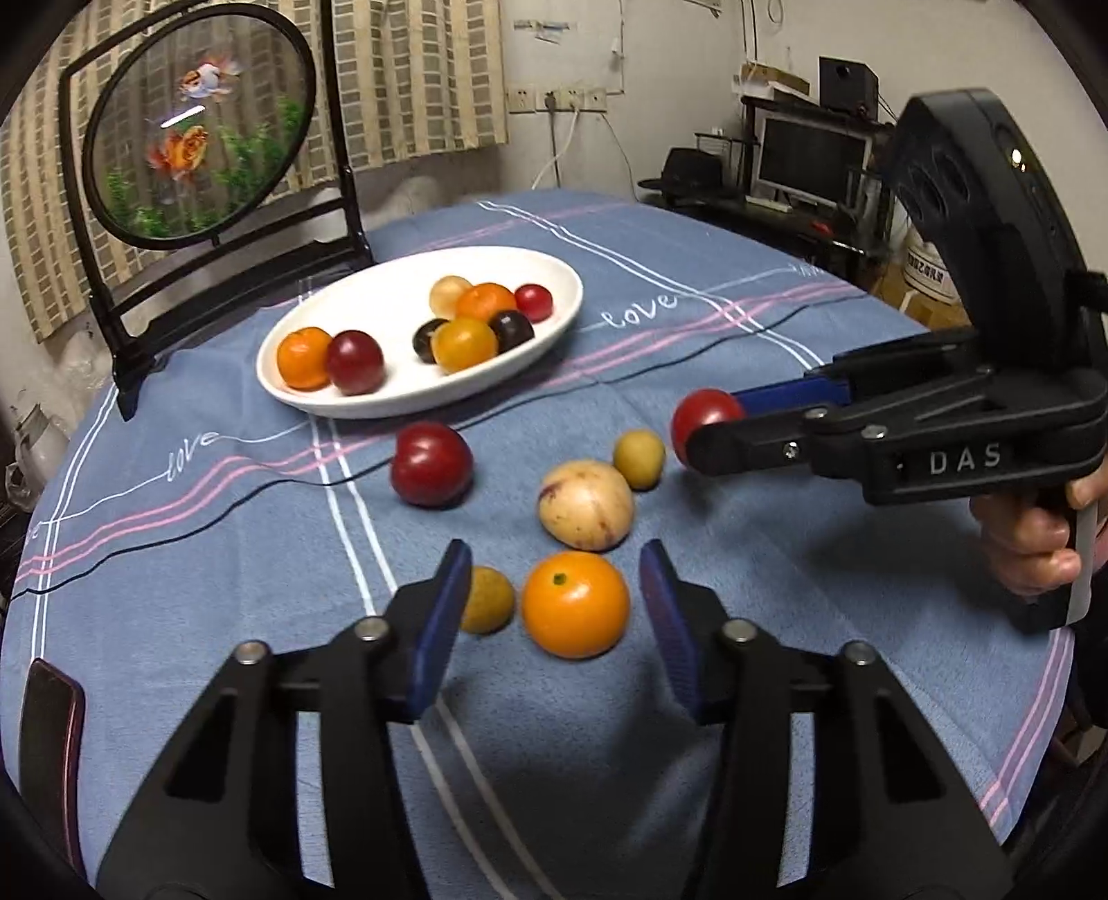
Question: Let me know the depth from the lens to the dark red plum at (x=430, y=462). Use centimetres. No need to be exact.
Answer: 18 centimetres

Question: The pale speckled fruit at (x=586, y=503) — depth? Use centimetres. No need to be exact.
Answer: 16 centimetres

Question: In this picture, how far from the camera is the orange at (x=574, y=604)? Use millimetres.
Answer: 124 millimetres

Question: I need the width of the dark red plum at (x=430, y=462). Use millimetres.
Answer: 38 millimetres

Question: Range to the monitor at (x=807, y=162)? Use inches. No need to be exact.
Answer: 41 inches

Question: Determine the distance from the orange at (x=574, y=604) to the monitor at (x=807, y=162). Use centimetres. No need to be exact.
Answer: 160 centimetres

